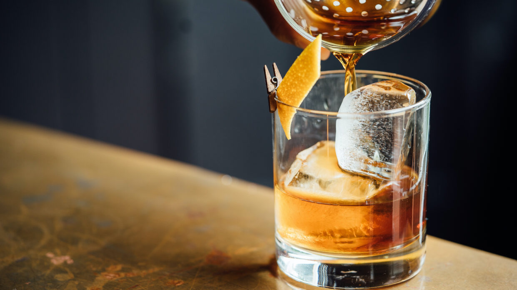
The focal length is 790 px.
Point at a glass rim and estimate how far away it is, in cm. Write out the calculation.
Location: (375, 113)
Opposite edges: (279, 103), (430, 91)
Size in pixels = √((430 − 279)² + (103 − 91)²) = 151 px
Real size ≈ 7.9 cm
Depth = focal length × real size / size in pixels = 790 × 7.9 / 151 = 41.3 cm
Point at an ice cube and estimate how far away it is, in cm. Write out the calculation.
Location: (375, 131)
Opposite edges: (362, 174), (388, 80)
Size in pixels = √((388 − 362)² + (174 − 80)²) = 98 px
Real size ≈ 5.1 cm
Depth = focal length × real size / size in pixels = 790 × 5.1 / 98 = 41.1 cm
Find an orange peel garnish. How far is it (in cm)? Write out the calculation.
Location: (298, 83)
Opposite edges: (286, 136), (320, 34)
Size in pixels = √((320 − 286)² + (136 − 34)²) = 108 px
Real size ≈ 5.7 cm
Depth = focal length × real size / size in pixels = 790 × 5.7 / 108 = 41.7 cm
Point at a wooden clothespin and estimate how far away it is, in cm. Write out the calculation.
Location: (272, 86)
Opposite edges: (272, 112), (273, 62)
Size in pixels = √((273 − 272)² + (112 − 62)²) = 50 px
Real size ≈ 2.7 cm
Depth = focal length × real size / size in pixels = 790 × 2.7 / 50 = 42.7 cm
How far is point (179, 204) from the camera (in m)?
0.572
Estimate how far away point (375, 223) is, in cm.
41.5
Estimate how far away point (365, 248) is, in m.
0.417
